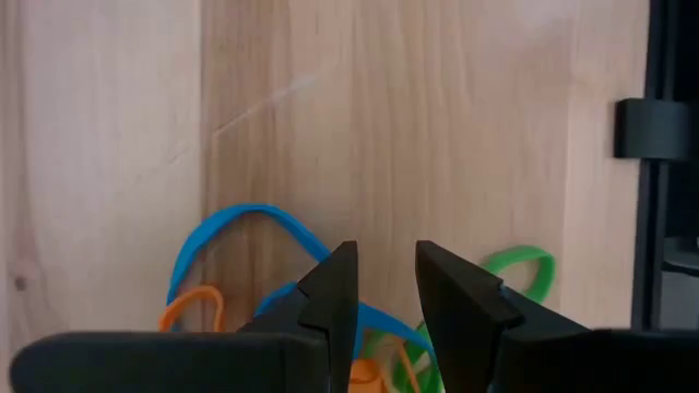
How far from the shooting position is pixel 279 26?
108mm

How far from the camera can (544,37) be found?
13.9cm

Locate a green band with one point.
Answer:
(528, 271)

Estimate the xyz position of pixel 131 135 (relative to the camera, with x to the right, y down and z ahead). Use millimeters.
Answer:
(-62, -18, 98)

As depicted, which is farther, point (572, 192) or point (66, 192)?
point (572, 192)

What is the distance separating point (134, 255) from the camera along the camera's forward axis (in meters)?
0.100

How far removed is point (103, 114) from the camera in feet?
0.313

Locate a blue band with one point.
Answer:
(236,236)

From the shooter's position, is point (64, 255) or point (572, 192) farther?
point (572, 192)

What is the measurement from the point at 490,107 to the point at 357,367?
10.5 cm

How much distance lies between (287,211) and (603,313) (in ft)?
0.482

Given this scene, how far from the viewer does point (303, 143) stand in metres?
0.112

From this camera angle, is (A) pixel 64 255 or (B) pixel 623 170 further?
(B) pixel 623 170

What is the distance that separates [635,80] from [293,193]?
0.158m

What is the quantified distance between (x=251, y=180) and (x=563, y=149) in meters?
0.124

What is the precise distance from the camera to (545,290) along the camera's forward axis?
14.1cm

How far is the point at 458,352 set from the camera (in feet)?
0.242

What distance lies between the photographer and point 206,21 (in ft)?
0.335

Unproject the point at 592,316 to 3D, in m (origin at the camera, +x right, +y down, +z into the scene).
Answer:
(0.106, 0.051, 0.154)
